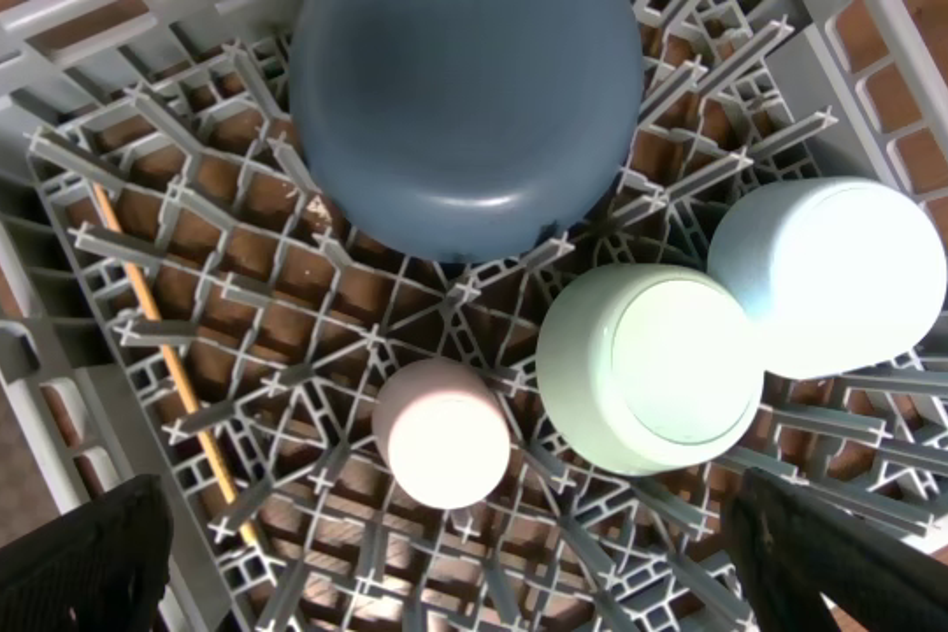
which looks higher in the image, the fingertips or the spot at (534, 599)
the fingertips
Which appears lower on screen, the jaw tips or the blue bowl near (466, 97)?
the jaw tips
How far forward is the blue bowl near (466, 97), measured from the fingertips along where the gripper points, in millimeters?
227 mm
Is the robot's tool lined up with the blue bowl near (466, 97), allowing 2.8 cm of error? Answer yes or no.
no
